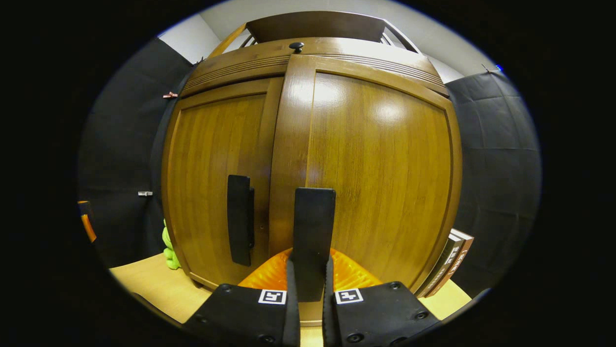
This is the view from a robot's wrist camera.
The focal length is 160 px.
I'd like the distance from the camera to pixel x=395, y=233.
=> Roughly 19.8 centimetres
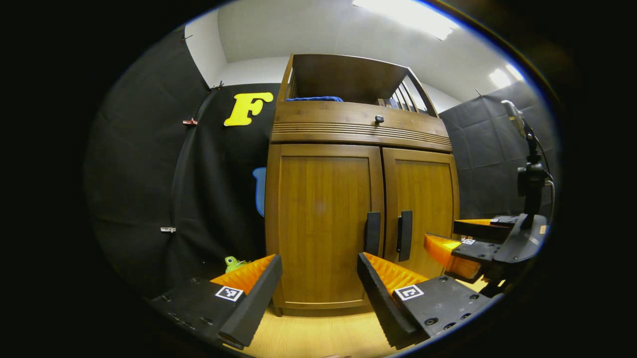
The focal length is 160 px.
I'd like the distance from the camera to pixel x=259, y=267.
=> Roughly 11.2 centimetres
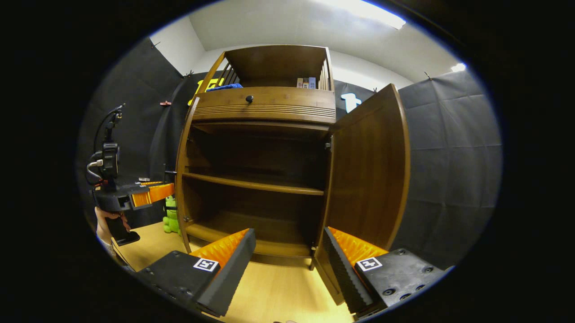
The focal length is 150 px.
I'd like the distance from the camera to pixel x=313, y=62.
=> Roughly 66.5 centimetres
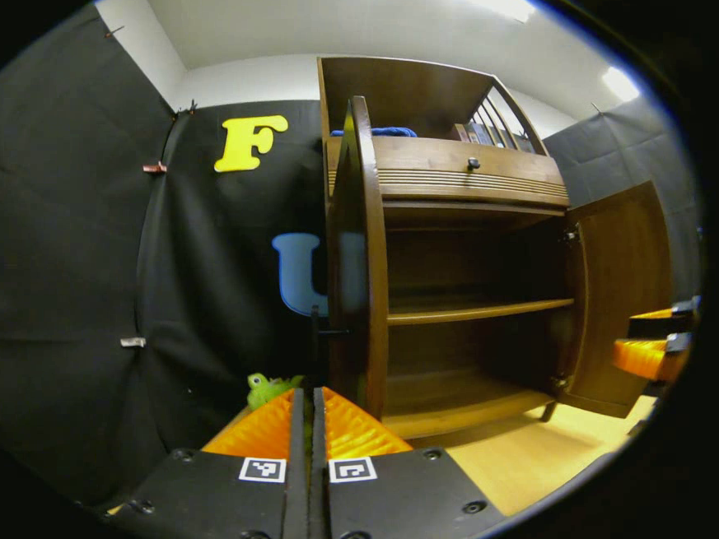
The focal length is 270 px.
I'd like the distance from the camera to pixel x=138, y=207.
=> Roughly 64.8 centimetres
